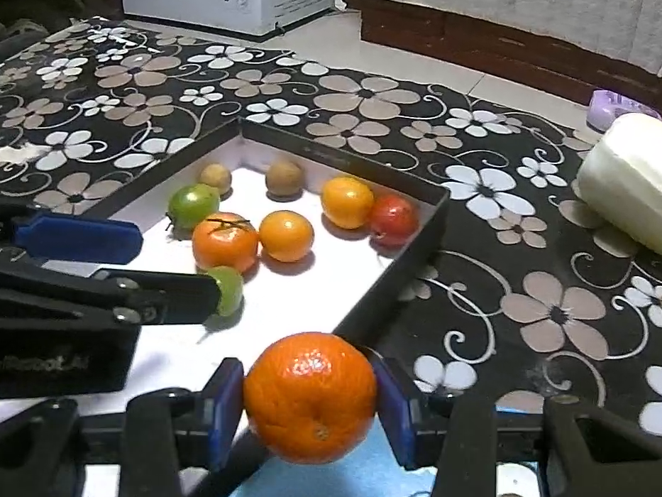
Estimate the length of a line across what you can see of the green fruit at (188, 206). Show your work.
Real size ≈ 3.6 cm
Opposite edges: (170, 221), (213, 188)
Apparent size = √((213 - 170)² + (221 - 188)²) = 54 px
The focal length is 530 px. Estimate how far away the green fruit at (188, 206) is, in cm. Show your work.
Depth = focal length × real size / apparent size = 530 × 3.6 / 54 = 35.3 cm
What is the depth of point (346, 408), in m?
0.13
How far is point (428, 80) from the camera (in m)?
1.64
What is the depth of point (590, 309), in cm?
29.8
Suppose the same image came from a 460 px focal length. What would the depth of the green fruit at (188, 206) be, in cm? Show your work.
Depth = focal length × real size / apparent size = 460 × 3.6 / 54 = 30.7 cm
